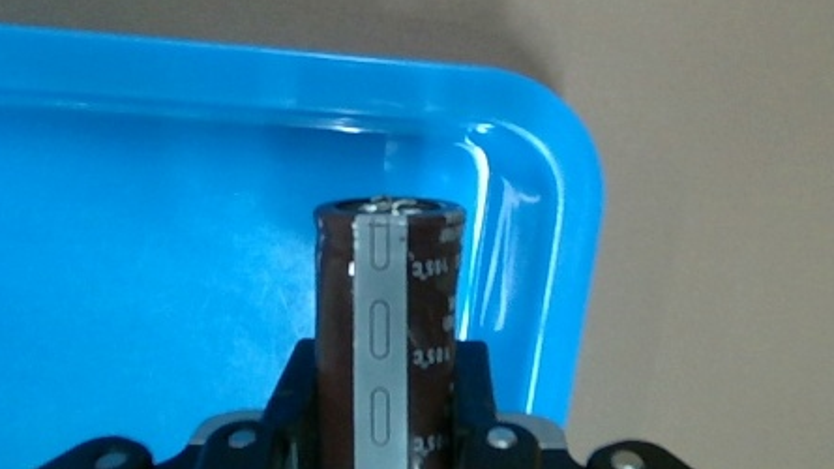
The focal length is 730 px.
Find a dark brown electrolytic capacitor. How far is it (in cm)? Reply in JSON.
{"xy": [388, 254], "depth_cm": 13.2}
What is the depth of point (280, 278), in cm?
21.0
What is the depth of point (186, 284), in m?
0.205
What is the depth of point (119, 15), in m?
0.187
